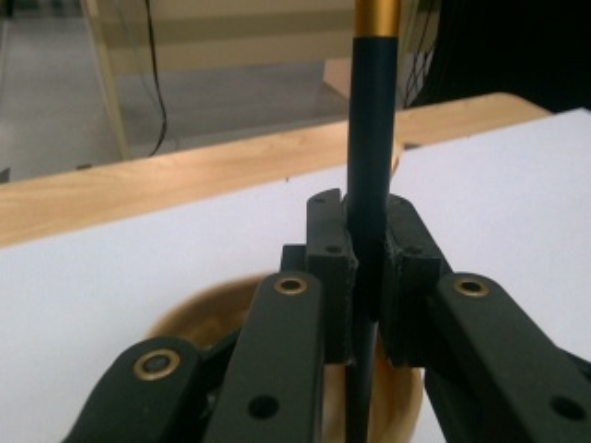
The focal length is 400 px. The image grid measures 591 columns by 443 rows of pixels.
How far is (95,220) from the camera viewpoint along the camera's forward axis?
0.934 ft

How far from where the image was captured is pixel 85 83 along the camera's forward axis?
2110 mm

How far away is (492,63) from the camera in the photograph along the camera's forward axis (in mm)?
1180

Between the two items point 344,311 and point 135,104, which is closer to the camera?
point 344,311

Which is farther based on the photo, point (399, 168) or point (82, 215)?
point (399, 168)

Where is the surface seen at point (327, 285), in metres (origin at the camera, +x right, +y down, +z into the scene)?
(0.007, 0.013, 0.080)

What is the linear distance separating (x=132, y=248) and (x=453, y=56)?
4.461 feet

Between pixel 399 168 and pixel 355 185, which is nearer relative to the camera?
pixel 355 185

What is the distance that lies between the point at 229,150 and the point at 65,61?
8.052 feet

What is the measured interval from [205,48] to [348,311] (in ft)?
4.86

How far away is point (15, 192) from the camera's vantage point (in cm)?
30.4

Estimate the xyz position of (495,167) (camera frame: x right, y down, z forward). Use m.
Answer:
(0.176, -0.048, 0.342)

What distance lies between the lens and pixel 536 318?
0.714ft

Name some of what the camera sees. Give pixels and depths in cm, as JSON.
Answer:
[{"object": "pen", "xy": [372, 139], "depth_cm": 8.5}]

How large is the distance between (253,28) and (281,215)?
1333 millimetres

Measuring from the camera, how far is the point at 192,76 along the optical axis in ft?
7.30

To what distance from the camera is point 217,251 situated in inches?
9.56

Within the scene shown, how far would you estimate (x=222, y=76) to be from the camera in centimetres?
225.0
